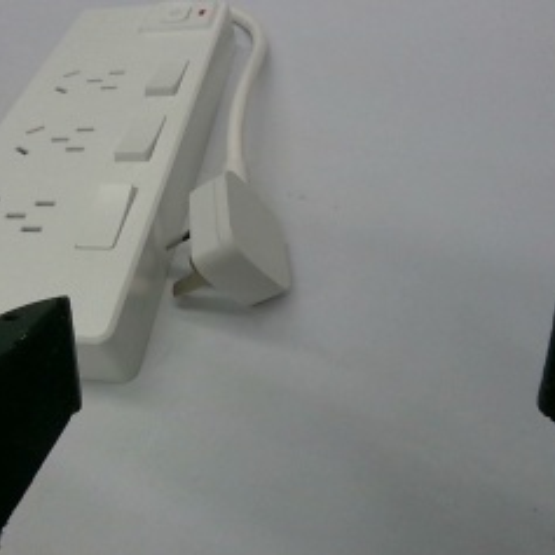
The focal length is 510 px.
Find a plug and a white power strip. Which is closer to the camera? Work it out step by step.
Plug: at (240, 263), depth ≈ 15.3 cm
White power strip: at (57, 223), depth ≈ 17.6 cm
Compare the depths: 15.3 < 17.6
Answer: plug
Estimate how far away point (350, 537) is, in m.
0.127
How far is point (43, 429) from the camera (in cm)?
7.9
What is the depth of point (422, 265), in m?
0.177
